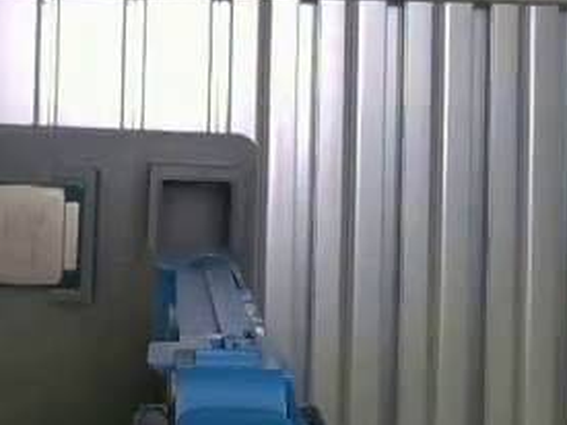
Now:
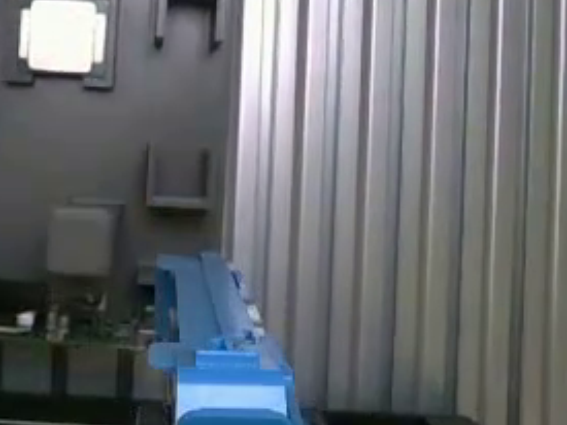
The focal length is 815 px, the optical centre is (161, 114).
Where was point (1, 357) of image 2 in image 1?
out of view
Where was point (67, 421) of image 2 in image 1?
out of view
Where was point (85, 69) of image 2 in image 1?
[53, 279]
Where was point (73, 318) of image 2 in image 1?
out of view
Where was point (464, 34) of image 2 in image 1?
[565, 203]
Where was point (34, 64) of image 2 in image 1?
out of view
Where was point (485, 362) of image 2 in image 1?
out of view
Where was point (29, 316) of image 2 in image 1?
out of view
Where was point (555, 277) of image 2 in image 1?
out of view
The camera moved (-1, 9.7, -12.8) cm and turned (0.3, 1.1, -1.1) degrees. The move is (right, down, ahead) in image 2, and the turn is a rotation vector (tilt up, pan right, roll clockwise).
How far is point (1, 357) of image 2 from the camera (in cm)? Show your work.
Match in image 1: out of view, so can't triangulate
Depth by eye ≈ 48.3 cm
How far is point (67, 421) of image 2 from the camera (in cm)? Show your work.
Match in image 1: out of view, so can't triangulate
Depth by eye ≈ 46.9 cm
